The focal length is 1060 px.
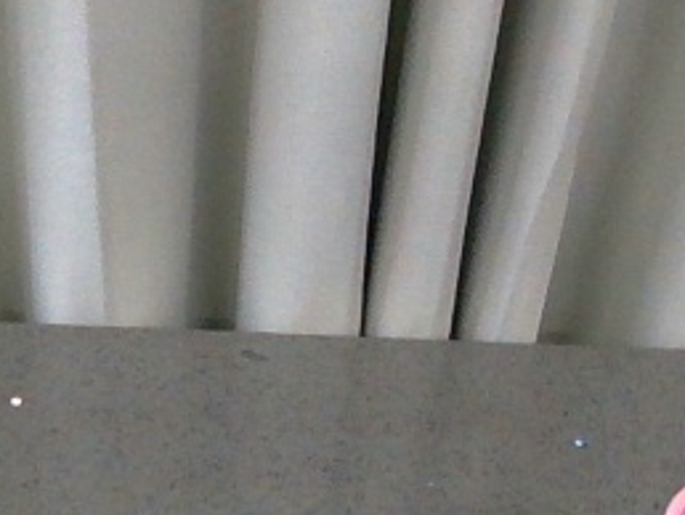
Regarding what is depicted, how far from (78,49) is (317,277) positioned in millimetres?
199

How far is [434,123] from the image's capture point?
1.976 feet

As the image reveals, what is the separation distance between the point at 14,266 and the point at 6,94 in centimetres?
11.7

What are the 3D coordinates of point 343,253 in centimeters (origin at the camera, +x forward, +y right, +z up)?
(64.7, 0.0, 0.2)

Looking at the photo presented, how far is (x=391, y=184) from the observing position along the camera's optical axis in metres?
0.631

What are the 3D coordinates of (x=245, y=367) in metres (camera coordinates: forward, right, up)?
(0.629, -0.059, -0.066)

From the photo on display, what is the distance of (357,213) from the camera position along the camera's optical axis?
637 millimetres

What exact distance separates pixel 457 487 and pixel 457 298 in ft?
0.542

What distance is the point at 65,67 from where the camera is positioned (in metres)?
0.568

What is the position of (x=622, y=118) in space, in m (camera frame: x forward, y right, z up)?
(0.659, 0.165, 0.082)

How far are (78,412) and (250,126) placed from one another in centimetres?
19.4

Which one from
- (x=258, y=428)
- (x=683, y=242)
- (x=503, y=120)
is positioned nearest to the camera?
(x=258, y=428)

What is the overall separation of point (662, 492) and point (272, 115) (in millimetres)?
293

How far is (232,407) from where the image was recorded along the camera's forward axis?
1.937 feet

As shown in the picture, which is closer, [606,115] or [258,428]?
[258,428]

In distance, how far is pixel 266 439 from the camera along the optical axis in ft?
1.866

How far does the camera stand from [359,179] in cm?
62.5

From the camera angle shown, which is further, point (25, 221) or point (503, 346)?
point (503, 346)

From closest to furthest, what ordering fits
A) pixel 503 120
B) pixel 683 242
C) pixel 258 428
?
pixel 258 428
pixel 503 120
pixel 683 242

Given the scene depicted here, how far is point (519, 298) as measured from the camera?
0.669 meters

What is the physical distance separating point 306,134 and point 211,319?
0.514 feet

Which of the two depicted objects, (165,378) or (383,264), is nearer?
(165,378)

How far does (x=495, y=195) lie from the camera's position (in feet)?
2.112
